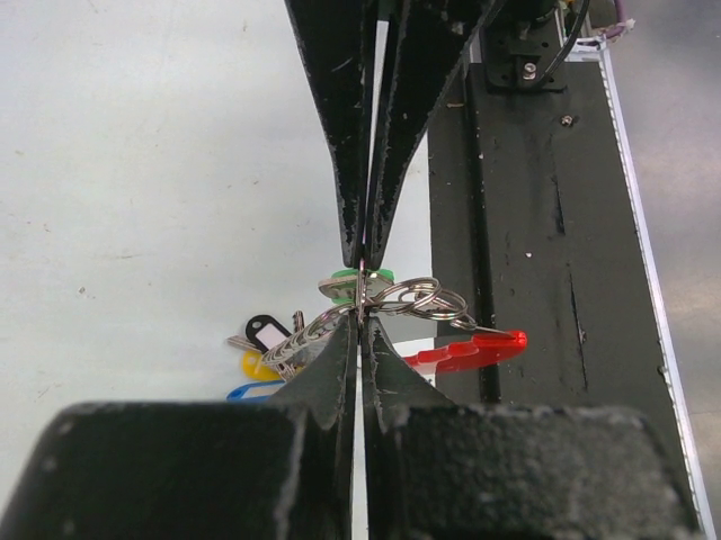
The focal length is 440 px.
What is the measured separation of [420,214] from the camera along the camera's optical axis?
1.119 feet

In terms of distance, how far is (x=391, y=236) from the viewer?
33.3cm

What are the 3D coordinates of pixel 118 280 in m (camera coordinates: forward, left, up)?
(0.310, 0.174, -0.005)

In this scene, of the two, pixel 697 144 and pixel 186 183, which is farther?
pixel 697 144

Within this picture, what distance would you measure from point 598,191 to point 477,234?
0.341 feet

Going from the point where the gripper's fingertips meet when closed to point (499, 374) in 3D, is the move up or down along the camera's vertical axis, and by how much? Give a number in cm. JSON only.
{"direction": "down", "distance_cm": 5.1}

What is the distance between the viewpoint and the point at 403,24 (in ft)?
0.28

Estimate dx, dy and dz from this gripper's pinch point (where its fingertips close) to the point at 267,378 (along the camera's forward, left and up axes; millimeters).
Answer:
(141, 62, -52)

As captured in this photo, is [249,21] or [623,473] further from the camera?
[249,21]

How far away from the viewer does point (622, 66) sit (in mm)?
397

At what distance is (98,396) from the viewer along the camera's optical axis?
283 millimetres

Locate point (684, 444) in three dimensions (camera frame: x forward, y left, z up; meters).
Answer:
(0.286, -0.210, -0.113)

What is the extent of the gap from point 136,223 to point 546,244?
1.010 feet

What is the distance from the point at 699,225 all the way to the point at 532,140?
0.15 metres

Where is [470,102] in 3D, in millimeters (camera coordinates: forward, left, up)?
(382, -92, 149)

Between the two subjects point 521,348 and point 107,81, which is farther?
point 107,81

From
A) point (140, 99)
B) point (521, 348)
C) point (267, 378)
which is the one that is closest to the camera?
point (521, 348)

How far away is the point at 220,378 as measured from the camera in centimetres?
29.1

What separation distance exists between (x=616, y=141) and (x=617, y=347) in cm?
17.8

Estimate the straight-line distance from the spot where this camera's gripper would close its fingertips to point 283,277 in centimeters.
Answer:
17.8

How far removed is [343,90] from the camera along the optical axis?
0.10 metres

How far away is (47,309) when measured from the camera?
0.985 ft

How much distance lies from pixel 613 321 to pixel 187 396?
298mm

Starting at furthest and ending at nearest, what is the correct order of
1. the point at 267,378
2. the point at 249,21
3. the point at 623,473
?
the point at 249,21, the point at 267,378, the point at 623,473

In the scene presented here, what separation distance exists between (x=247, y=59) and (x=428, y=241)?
0.745ft

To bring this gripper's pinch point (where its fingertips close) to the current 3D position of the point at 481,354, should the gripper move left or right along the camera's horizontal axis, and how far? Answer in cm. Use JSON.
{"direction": "right", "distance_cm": 5.1}

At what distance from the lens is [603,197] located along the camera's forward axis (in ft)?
1.14
